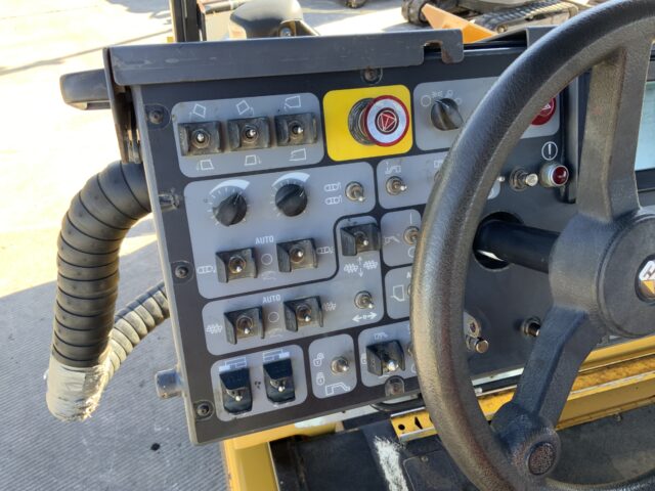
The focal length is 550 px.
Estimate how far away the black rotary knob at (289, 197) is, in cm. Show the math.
Edges: (290, 182), (290, 216)
Actual size ≈ 2.9 cm
Size in the image = 216 − 182 = 34 px
Distance = focal length × actual size / size in the image = 550 × 2.9 / 34 = 46.9 cm
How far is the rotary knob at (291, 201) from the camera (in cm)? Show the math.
Edges: (290, 182), (290, 216)
Actual size ≈ 2.9 cm
Size in the image = 216 − 182 = 34 px
Distance = focal length × actual size / size in the image = 550 × 2.9 / 34 = 46.9 cm
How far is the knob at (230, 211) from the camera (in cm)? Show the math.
Edges: (216, 219), (245, 199)
Actual size ≈ 2.9 cm
Size in the image = √((245 − 216)² + (219 − 199)²) = 35 px
Distance = focal length × actual size / size in the image = 550 × 2.9 / 35 = 45.6 cm
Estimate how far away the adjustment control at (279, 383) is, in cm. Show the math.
Edges: (276, 359), (282, 403)
Actual size ≈ 3.9 cm
Size in the image = √((282 − 276)² + (403 − 359)²) = 44 px
Distance = focal length × actual size / size in the image = 550 × 3.9 / 44 = 48.8 cm
